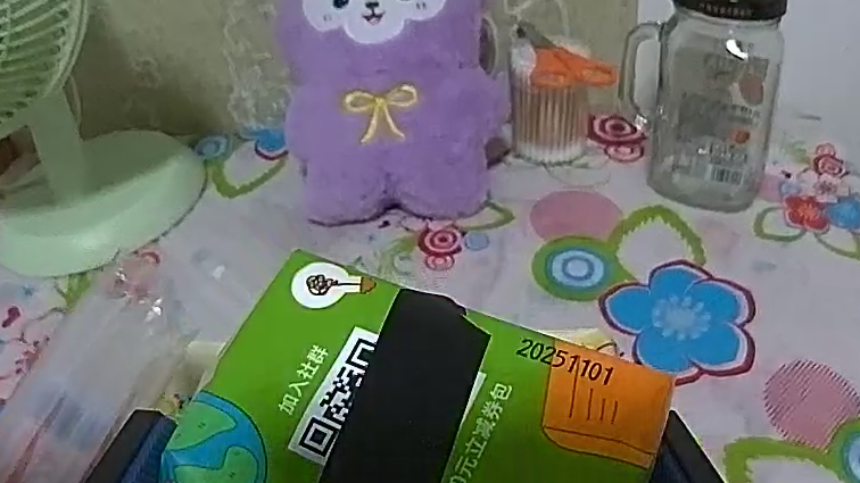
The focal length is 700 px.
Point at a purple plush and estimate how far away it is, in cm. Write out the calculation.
Position in the image: (395, 113)
Endpoints: (286, 62), (479, 47)
Apparent size = √((479 - 286)² + (62 - 47)²) = 194 px
Actual size ≈ 12.1 cm
Distance = focal length · actual size / apparent size = 700 · 12.1 / 194 = 43.7 cm
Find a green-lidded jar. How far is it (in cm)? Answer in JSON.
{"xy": [710, 108], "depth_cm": 37.5}
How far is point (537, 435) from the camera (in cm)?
9.8
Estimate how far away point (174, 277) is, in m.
0.415
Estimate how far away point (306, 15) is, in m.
0.421
